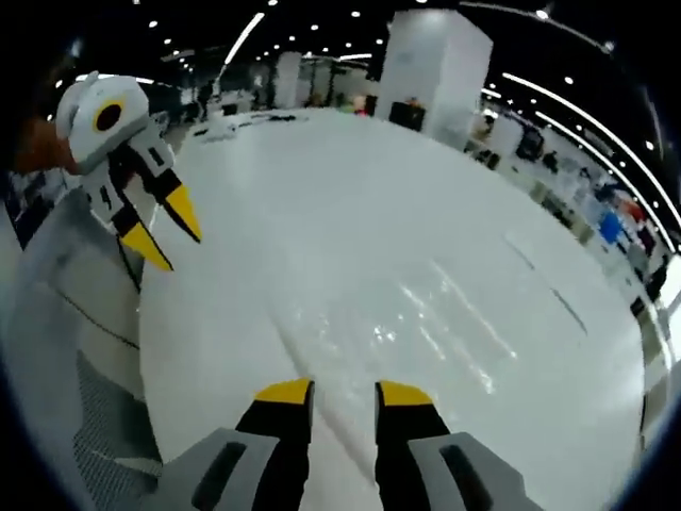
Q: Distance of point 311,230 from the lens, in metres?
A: About 0.297 m
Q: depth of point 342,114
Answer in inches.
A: About 45.6 in
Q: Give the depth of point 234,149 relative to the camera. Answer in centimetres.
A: About 53.1 cm
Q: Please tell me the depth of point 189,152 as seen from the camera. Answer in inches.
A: About 21.2 in
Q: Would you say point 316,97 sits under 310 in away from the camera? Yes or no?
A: Yes
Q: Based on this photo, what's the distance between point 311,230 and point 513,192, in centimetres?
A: About 80.5 cm
